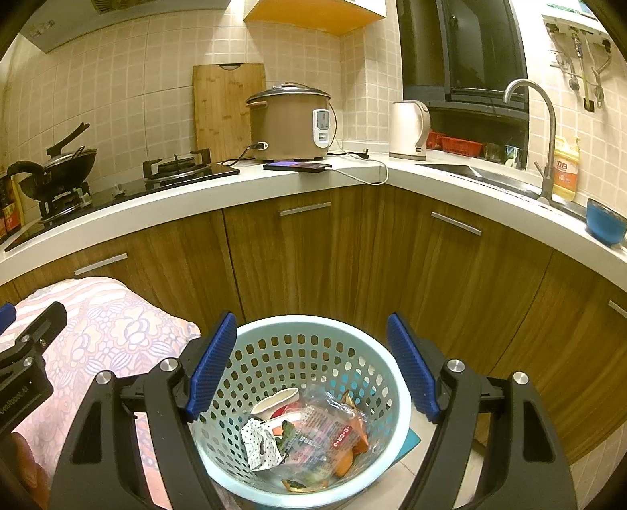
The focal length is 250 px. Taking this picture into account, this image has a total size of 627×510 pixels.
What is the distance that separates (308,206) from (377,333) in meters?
0.591

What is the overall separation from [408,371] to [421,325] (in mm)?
712

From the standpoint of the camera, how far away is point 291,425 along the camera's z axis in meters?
0.323

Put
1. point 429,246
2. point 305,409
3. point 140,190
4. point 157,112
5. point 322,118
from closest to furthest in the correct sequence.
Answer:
point 305,409
point 140,190
point 429,246
point 322,118
point 157,112

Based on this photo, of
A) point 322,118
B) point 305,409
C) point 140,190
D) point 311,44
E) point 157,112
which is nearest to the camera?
point 305,409

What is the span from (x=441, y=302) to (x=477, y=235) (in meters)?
0.228

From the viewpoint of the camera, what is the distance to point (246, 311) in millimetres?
639

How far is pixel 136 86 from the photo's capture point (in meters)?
0.619

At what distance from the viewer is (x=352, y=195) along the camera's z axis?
670 mm

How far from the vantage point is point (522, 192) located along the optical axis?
1.715ft

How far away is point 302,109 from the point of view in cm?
63.4

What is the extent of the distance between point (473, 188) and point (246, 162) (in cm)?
67.2

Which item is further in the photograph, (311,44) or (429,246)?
(311,44)

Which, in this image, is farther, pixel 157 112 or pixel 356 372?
pixel 157 112

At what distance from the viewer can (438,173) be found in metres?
0.569

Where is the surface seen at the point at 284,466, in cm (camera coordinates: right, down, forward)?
(-4.6, 32.7, 27.7)

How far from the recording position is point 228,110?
2.778ft

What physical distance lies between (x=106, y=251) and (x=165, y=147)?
0.636 meters

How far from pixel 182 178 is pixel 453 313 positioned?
32.12 inches

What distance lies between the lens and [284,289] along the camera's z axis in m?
0.681

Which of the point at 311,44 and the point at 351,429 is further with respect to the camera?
the point at 311,44

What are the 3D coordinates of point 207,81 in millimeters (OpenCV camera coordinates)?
(-434, -710, 757)

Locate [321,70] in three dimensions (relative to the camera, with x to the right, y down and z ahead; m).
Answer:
(0.039, -0.937, 1.000)
